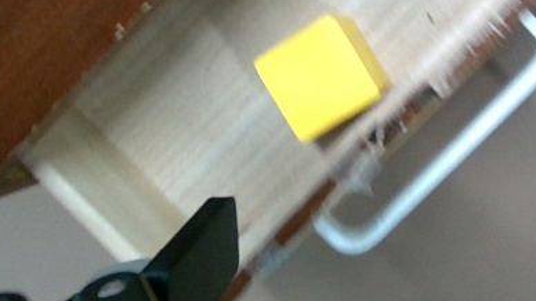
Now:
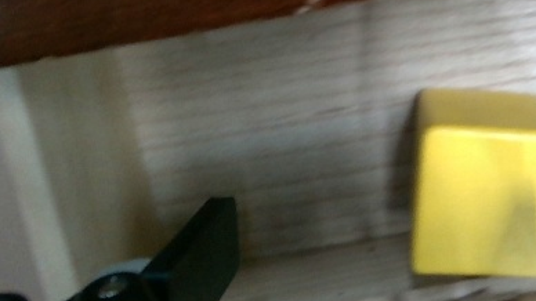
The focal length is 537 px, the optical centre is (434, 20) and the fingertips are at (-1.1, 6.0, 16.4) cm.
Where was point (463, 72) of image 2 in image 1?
[298, 30]
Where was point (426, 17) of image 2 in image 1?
[257, 16]
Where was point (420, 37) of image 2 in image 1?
[262, 29]
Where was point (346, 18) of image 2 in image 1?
[218, 47]
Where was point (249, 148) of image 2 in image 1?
[216, 153]
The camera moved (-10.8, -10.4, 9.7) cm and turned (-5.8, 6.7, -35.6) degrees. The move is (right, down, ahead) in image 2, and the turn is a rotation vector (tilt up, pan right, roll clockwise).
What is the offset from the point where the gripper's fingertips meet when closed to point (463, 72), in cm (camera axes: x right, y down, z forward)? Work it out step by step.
Match in image 1: (298, 30)
Lens distortion: small
Without the rotation = (298, 30) rotated by (5.8, -6.7, 35.6) degrees = (269, -126)
Shift in y = -126 − 72 = -198 px
Pixels from centre = -126 − 20 = -146 px
Depth = (focal length × move down − pixels from centre × move ahead) / shift = (537 × (-10.4) − (-146) × 9.7) / (-198) = (-5584.8 − (-1416.2)) / (-198) = -4168.6 / (-198) = 21.1 cm
Right of the camera = (x − centre x) × depth / focal length = (463 − 434) × 21.1 / 537 = 1.1 cm
Down from the camera = (y − centre y) × depth / focal length = (72 − 20) × 21.1 / 537 = 2.0 cm
From the fingertips = (right, down, depth) − fingertips = (1.1, 2.0, 21.1) − (-1.1, 6.0, 16.4) = (2.2, -4.0, 4.7) cm
Is that point where the fingertips would close? no
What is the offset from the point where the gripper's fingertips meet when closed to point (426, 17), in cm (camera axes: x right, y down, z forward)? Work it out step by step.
Match in image 1: (257, 16)
Lens distortion: small
Without the rotation = (257, 16) rotated by (5.8, -6.7, 35.6) degrees = (240, -165)
Shift in x = 240 − 426 = -186 px
Pixels from centre = 240 − 434 = -194 px
Depth = (focal length × move right − pixels from centre × move ahead) / shift = (537 × (-10.8) − (-194) × 9.7) / (-186) = (-5799.6 − (-1881.8)) / (-186) = -3917.8 / (-186) = 21.1 cm
Right of the camera = (x − centre x) × depth / focal length = (426 − 434) × 21.1 / 537 = -0.3 cm
Down from the camera = (y − centre y) × depth / focal length = (17 − 20) × 21.1 / 537 = -0.1 cm
From the fingertips = (right, down, depth) − fingertips = (-0.3, -0.1, 21.1) − (-1.1, 6.0, 16.4) = (0.8, -6.1, 4.7) cm
Is that point where the fingertips would close? no
